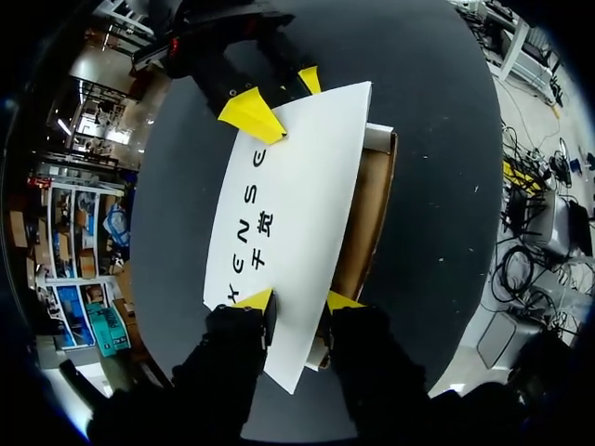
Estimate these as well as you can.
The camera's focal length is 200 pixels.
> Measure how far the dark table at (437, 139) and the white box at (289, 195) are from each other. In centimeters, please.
14.0 cm
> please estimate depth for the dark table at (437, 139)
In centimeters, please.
13.2 cm
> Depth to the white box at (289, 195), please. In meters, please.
0.114 m
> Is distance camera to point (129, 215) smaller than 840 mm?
no
